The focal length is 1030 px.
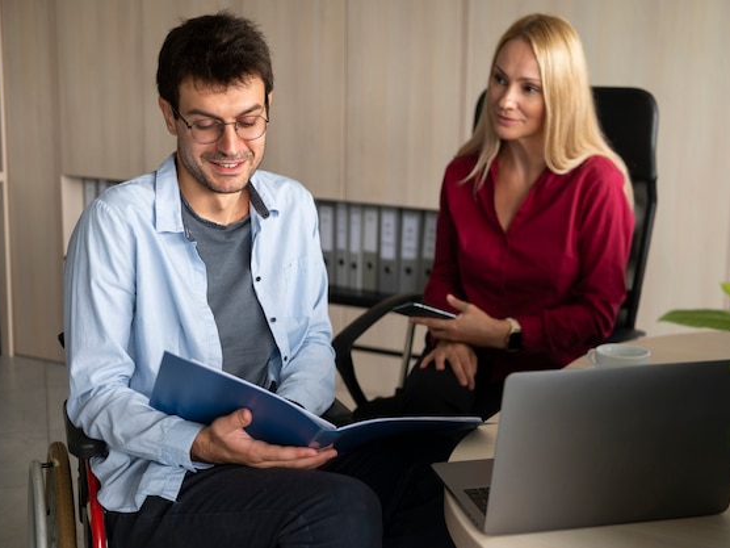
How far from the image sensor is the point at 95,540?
1.52 m

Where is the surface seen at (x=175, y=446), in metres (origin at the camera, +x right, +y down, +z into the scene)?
(-0.29, 0.26, 1.56)

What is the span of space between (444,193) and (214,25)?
0.84 m

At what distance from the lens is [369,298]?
3619mm

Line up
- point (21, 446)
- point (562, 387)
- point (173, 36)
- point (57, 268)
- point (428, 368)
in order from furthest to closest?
point (57, 268), point (21, 446), point (428, 368), point (173, 36), point (562, 387)

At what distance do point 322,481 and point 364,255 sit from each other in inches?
84.2

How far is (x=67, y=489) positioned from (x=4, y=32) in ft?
9.29

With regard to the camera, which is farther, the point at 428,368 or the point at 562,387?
the point at 428,368

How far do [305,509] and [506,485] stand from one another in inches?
19.2

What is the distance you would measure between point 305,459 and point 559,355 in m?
0.87

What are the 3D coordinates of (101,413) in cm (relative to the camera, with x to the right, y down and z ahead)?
(-41, 22, 161)

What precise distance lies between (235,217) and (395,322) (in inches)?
69.0

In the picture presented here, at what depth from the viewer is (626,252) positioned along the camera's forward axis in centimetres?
230

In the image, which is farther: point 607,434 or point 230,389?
point 230,389

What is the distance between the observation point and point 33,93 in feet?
13.3

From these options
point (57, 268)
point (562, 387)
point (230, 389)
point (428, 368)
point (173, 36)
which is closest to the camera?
point (562, 387)

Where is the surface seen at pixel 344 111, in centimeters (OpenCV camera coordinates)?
(-7, -56, 354)

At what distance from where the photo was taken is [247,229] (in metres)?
1.90

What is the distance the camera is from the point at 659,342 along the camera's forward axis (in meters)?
1.92

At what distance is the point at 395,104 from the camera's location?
3.44 metres

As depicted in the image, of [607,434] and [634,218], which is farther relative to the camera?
[634,218]

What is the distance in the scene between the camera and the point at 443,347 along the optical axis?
2.24 metres

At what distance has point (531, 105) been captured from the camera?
7.51ft
